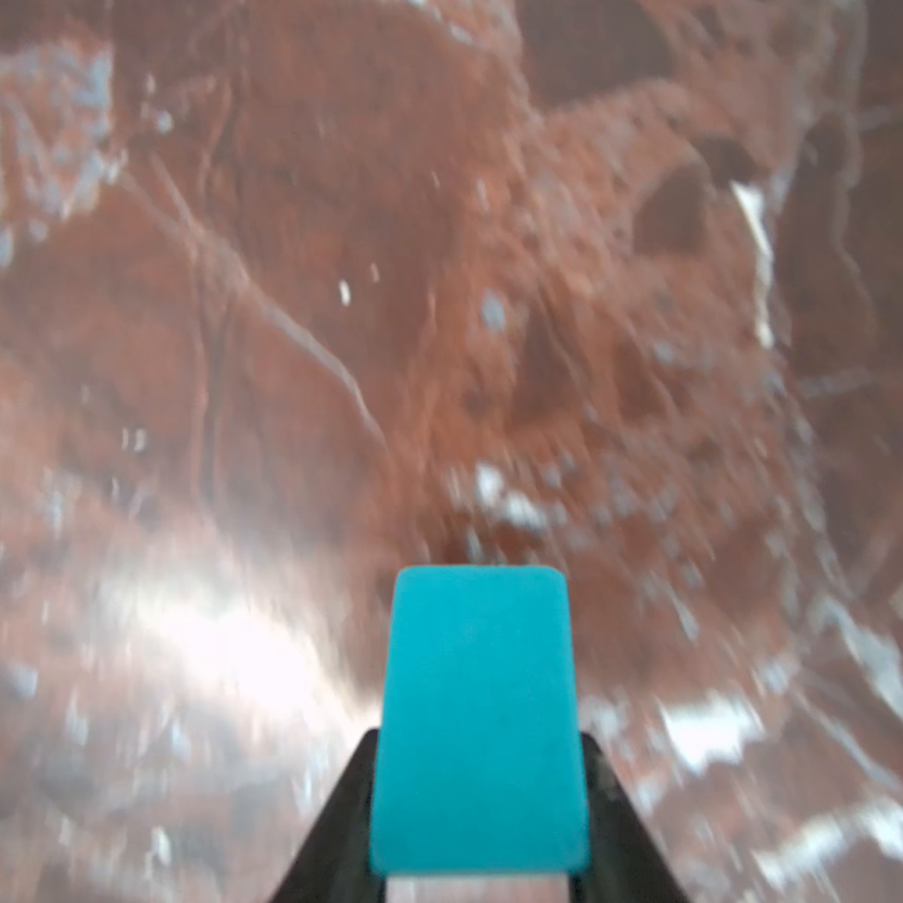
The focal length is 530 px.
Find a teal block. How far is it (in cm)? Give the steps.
Location: (477, 796)
Opposite edges: (382, 720), (577, 720)
Size in pixels = 577 − 382 = 195 px
Real size ≈ 2.9 cm
Depth = focal length × real size / size in pixels = 530 × 2.9 / 195 = 7.9 cm
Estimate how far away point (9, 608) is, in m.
0.103
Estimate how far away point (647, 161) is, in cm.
9.5
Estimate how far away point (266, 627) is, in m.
0.106
